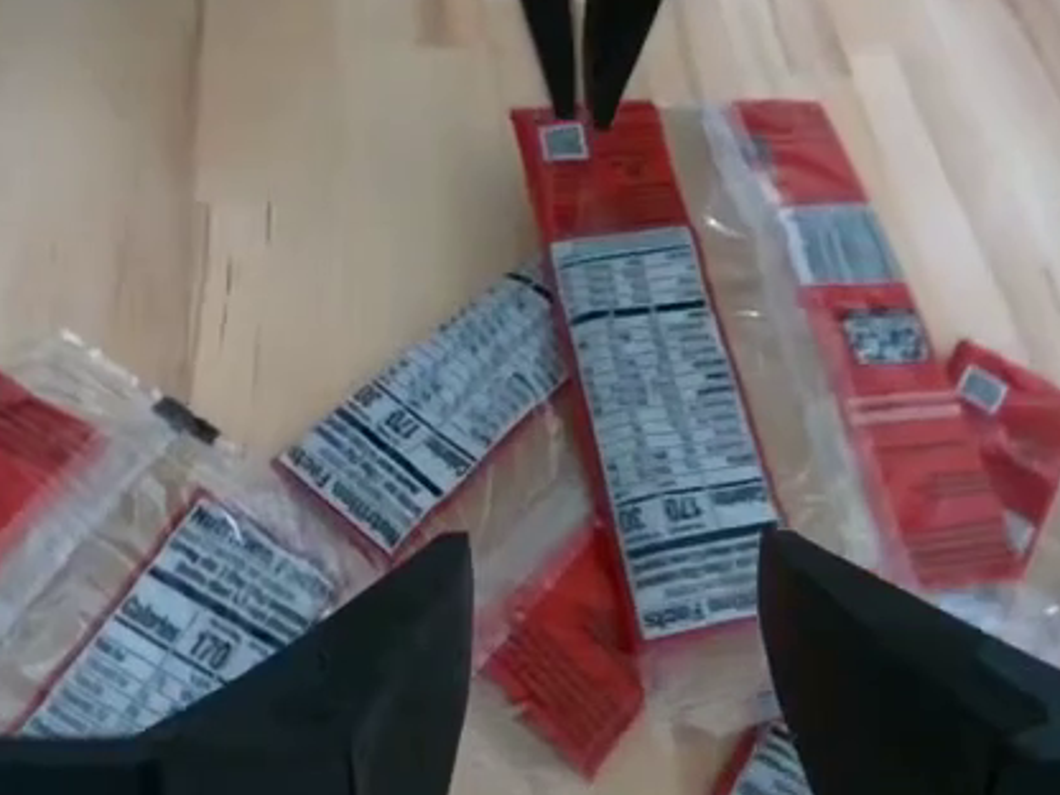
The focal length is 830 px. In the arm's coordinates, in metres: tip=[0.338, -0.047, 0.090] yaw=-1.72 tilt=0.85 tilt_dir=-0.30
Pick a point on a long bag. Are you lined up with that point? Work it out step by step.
Long bag: at (643, 416)
Going straight down, the gripper lands at: (520, 686)
Error right in the picture ≈ 0.029 m
Error up in the picture ≈ 0.066 m
Picture right, in the arm's axes = (cos(yaw), sin(yaw)) = (cos(-1.72), sin(-1.72)) = (-0.149, -0.989)
Picture up, in the arm's axes = (-sin(yaw), cos(yaw)) = (0.989, -0.149)
Move = error right × picture right + error up × picture up = 0.029 × (-0.149, -0.989) + 0.066 × (0.989, -0.149) = (0.061, -0.039) m
Target = tip + move = (0.338, -0.047) + (0.061, -0.039) = (0.399, -0.086) m
Length of the move = √(0.061² + (-0.039)²) = 0.072 m
Lined up (within 0.02 m)? 0.072 ≥ 0.02, so no
